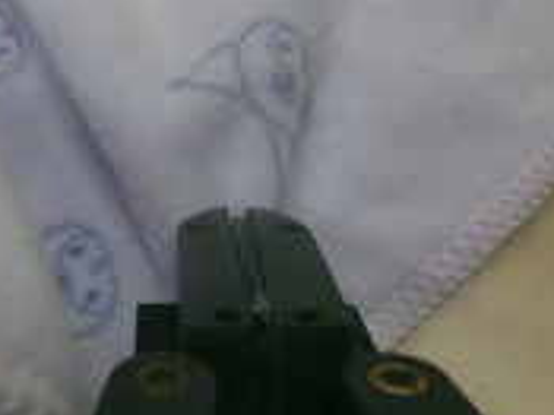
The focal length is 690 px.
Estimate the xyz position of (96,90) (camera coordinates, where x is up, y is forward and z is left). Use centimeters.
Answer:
(2.7, 15.3, 4.1)

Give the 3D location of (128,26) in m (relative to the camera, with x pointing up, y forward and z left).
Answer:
(0.043, 0.162, 0.036)

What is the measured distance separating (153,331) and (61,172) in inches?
3.08

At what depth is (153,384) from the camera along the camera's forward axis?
0.235 feet

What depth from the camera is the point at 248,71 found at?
0.157m

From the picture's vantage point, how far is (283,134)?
0.505ft

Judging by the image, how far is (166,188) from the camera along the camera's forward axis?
143 mm

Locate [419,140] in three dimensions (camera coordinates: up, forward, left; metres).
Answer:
(0.014, 0.156, -0.030)

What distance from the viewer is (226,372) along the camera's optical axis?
0.265 ft

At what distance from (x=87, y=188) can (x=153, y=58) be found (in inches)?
1.33

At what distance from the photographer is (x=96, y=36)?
159 millimetres

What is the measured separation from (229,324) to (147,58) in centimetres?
9.5

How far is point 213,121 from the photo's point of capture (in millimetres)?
149

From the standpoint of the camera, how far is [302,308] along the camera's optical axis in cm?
8.3

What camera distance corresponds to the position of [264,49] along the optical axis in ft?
0.528

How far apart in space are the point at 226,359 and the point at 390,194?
79 mm
